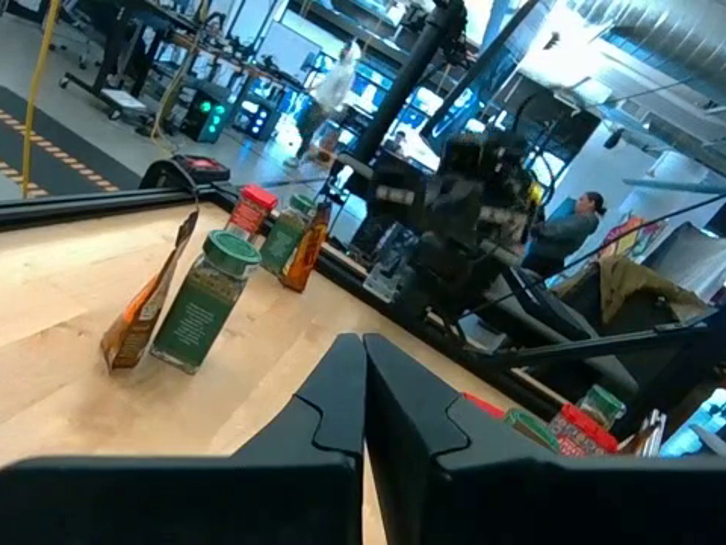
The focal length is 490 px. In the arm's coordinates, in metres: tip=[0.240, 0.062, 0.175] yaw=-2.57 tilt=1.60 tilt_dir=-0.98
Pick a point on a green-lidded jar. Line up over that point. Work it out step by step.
Green-lidded jar: at (218, 274)
Where the gripper would land: below the picture
Error right in the picture ≈ -0.042 m
Error up in the picture ≈ 0.248 m
Picture right, in the arm's axes = (cos(yaw), sin(yaw)) = (cos(-2.57), sin(-2.57)) = (-0.841, -0.541)
Picture up, in the arm's axes = (-sin(yaw), cos(yaw)) = (0.541, -0.841)
Move = error right · picture right + error up · picture up = -0.042 · (-0.841, -0.541) + 0.248 · (0.541, -0.841) = (0.169, -0.186) m
Target = tip + move = (0.240, 0.062) + (0.169, -0.186) = (0.409, -0.124) m
Length of the move = √(0.169² + (-0.186)²) = 0.251 m
Lined up before moving (within 0.02 m)? 0.251 ≥ 0.02, so no
